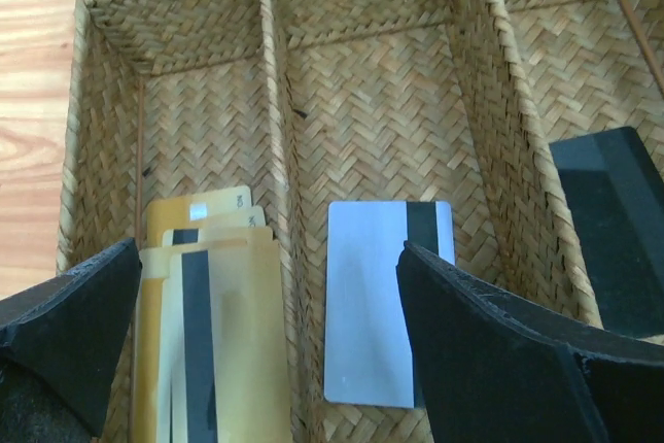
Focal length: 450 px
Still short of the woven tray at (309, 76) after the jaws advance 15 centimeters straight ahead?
no
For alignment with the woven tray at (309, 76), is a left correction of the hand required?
no
